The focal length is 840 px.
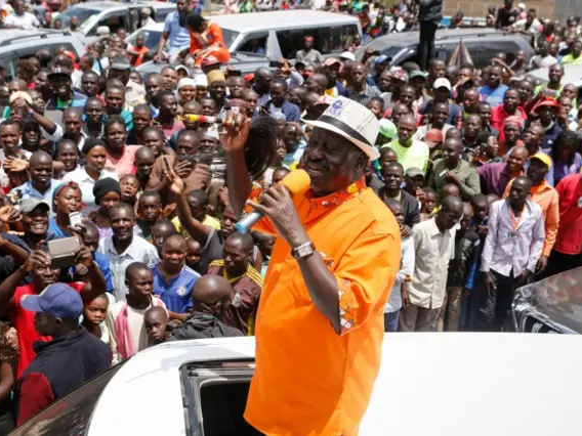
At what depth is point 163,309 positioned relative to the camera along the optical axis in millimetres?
5162

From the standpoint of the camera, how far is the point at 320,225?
9.56 feet

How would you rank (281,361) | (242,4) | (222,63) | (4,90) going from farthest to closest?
(242,4) → (222,63) → (4,90) → (281,361)

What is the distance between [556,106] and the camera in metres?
9.97

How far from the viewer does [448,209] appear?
6.74m

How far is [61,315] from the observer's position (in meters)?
4.33

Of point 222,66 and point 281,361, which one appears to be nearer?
point 281,361

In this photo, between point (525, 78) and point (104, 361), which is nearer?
point (104, 361)

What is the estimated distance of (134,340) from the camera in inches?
207

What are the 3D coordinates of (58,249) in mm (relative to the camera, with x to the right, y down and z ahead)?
(-1208, 163, 4402)

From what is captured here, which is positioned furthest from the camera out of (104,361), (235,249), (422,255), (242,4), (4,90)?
(242,4)

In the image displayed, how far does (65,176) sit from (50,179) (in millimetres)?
452

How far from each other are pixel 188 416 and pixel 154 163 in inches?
193

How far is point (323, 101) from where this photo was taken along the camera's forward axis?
29.0 ft

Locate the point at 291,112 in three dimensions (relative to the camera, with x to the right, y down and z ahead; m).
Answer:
(0.01, -1.21, 9.59)

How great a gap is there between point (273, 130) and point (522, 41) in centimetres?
1432

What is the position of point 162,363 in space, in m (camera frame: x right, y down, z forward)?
(-0.46, 0.52, 3.01)

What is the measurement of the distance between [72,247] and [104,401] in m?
1.86

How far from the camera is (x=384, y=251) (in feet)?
9.18

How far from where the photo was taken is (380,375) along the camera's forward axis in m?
3.16

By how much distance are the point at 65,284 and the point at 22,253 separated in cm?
74

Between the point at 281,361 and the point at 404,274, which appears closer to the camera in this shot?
the point at 281,361

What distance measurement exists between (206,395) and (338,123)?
3.74ft
